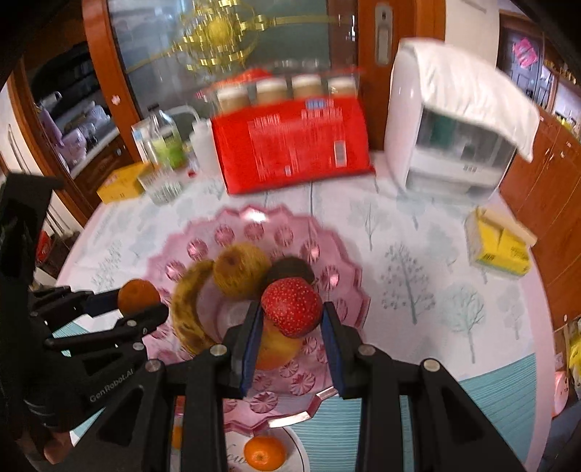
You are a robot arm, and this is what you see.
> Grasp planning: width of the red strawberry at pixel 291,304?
Approx. 32mm.
